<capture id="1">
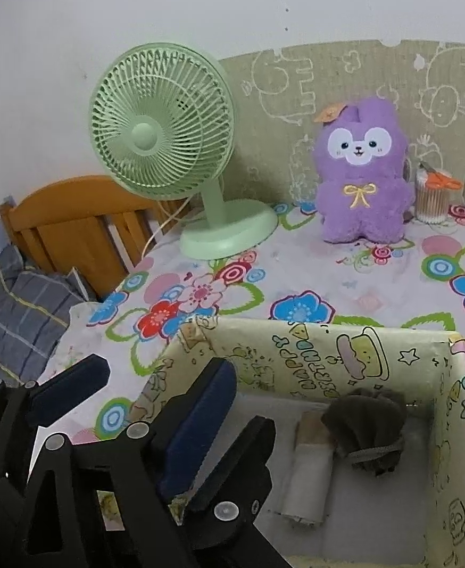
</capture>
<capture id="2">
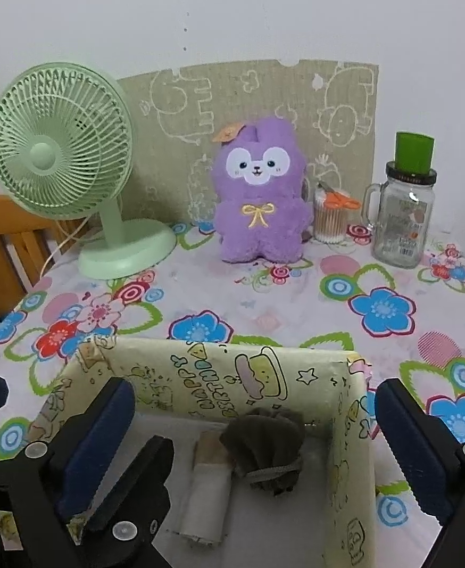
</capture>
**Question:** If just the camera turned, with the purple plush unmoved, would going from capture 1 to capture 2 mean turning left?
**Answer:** No

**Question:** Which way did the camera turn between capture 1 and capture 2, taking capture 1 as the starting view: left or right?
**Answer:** Right

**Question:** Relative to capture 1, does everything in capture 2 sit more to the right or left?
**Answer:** Left

